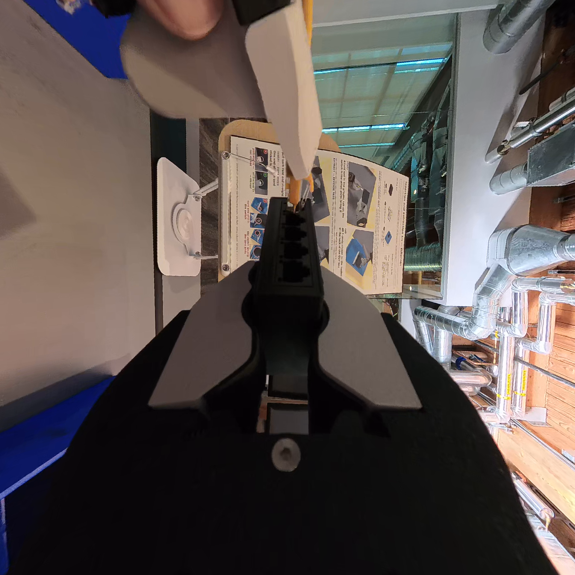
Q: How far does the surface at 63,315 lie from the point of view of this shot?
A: 0.285 m
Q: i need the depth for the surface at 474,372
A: 2.918 m
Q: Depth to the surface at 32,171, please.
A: 0.251 m
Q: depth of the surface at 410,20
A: 2.599 m
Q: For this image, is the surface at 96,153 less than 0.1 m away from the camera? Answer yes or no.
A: No
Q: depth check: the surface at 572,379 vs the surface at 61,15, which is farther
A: The surface at 572,379
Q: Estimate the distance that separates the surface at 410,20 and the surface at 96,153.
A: 3.868 m
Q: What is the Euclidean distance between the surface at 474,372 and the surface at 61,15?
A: 3.879 m
